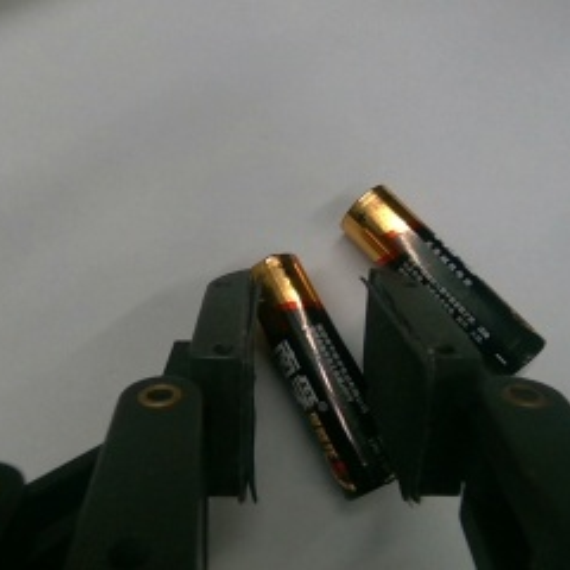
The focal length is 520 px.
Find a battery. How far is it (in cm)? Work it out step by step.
Location: (390, 233)
Edges: (356, 201), (525, 364)
Apparent size = √((525 - 356)² + (364 - 201)²) = 235 px
Actual size ≈ 5.0 cm
Depth = focal length · actual size / apparent size = 520 · 5.0 / 235 = 11.1 cm
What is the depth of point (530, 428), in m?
0.06
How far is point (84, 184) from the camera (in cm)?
12.8
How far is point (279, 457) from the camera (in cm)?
10.4
